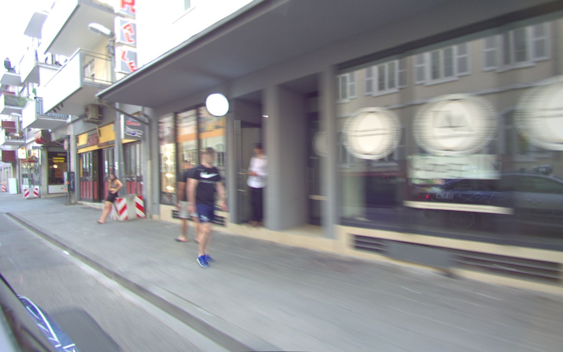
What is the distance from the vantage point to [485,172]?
143 inches

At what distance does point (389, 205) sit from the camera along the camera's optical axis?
4.38 meters

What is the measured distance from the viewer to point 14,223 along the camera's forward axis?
11133mm

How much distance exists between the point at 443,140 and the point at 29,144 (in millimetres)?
31113

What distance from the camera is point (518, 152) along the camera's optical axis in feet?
11.1

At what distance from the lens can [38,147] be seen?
21.5 m

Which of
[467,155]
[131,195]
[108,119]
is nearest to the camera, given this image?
[467,155]

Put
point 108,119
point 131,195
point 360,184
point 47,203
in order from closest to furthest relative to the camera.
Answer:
point 360,184 < point 131,195 < point 108,119 < point 47,203

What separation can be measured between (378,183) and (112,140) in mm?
11428

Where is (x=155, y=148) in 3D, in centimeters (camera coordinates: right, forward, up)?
(-387, 931, 82)

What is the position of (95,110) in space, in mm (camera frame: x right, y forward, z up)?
(-7747, 12486, 2662)

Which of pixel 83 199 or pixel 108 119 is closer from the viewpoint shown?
pixel 108 119

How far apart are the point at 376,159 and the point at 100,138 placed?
12.8 meters

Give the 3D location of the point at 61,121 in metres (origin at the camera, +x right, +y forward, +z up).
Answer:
(-11.88, 16.12, 2.86)

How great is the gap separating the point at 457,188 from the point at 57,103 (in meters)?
15.4

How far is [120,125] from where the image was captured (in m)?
11.6

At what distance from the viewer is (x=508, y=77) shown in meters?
3.44

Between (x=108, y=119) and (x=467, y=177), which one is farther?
(x=108, y=119)

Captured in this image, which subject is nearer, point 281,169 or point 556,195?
point 281,169

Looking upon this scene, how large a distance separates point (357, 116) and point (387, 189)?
1221mm

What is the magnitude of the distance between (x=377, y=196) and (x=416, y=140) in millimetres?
971

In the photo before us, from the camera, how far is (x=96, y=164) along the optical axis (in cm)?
1429

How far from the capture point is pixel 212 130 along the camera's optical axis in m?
7.31
